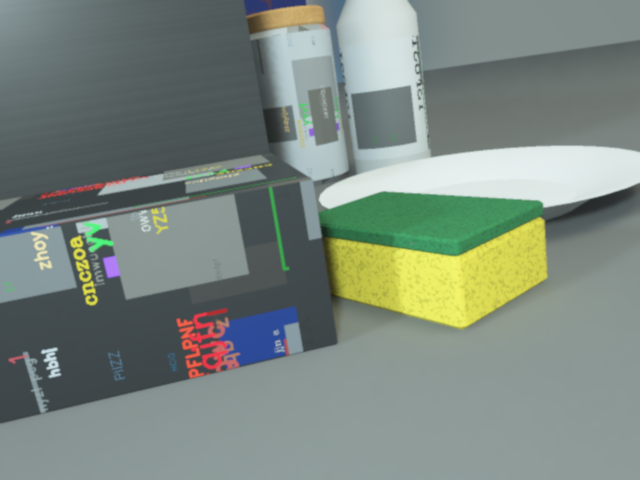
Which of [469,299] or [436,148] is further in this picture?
[436,148]

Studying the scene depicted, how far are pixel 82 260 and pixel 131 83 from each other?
0.183 m

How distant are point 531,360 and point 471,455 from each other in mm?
51

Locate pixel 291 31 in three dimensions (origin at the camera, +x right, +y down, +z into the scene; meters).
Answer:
(-0.023, -0.169, 0.496)

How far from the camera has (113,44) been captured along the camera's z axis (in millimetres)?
337

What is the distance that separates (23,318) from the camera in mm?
191

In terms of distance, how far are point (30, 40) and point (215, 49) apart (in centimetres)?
9.8

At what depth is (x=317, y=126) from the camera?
51.8 cm

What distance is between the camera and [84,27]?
33.1 cm

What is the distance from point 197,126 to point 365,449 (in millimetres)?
253

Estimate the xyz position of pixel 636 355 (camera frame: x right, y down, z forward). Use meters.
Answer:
(0.093, 0.034, 0.179)

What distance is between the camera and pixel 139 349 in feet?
0.659

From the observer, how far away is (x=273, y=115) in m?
0.516

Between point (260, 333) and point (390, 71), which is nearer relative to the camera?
point (260, 333)

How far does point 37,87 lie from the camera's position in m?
0.329

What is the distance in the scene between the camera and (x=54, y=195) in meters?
0.255

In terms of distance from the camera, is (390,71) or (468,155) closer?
(468,155)

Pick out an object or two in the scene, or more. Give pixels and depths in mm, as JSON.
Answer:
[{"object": "sponge", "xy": [434, 253], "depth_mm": 211}]
